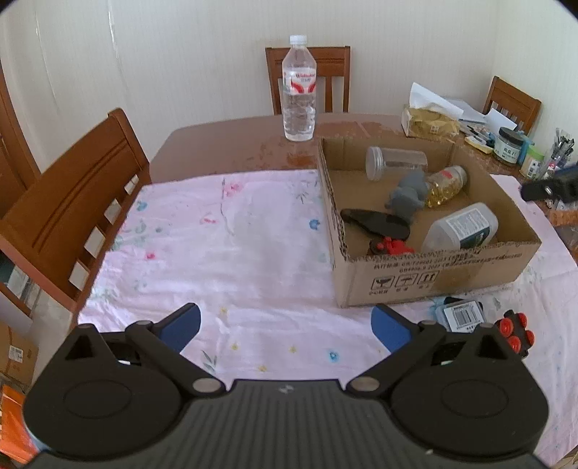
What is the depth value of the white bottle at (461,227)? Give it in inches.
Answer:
Approximately 8.9 inches
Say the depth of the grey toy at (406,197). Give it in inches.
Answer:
Approximately 11.5 inches
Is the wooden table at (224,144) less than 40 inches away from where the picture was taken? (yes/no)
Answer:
Yes
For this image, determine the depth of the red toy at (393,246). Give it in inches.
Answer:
Approximately 10.3 inches
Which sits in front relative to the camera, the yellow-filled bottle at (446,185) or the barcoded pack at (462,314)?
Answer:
The barcoded pack
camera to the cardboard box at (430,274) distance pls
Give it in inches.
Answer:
Approximately 8.8 inches
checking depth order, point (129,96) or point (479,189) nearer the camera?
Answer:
Point (479,189)
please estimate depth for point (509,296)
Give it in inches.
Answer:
Approximately 9.7 inches
